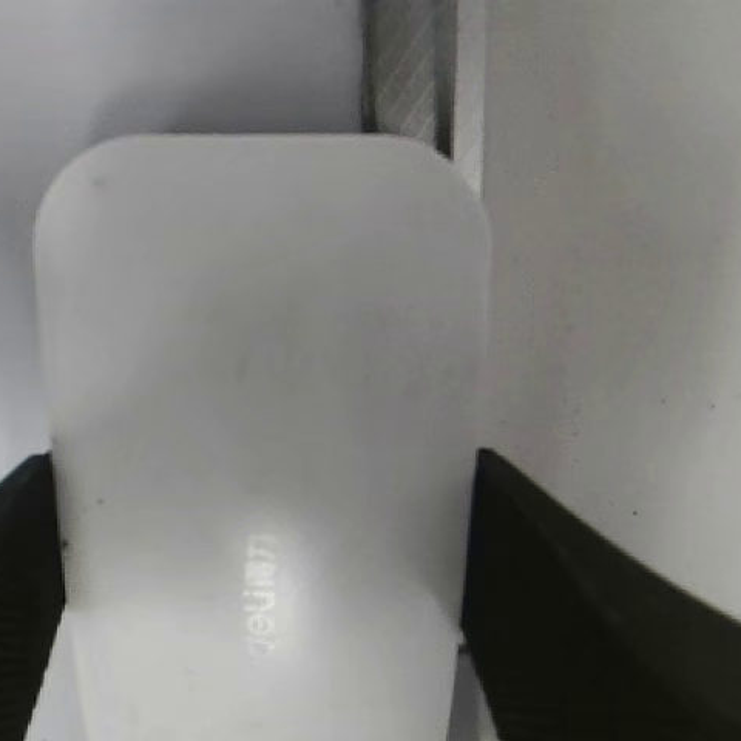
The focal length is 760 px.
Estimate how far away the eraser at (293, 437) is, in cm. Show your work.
True span ≈ 6.0 cm
Endpoints: (51, 437), (473, 437)
Span in pixels = 473 - 51 = 422 px
Distance from the camera = focal length · true span / span in pixels = 760 · 6.0 / 422 = 10.8 cm
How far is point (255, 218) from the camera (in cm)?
10.1
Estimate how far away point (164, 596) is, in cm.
11.3
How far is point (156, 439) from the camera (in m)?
0.107
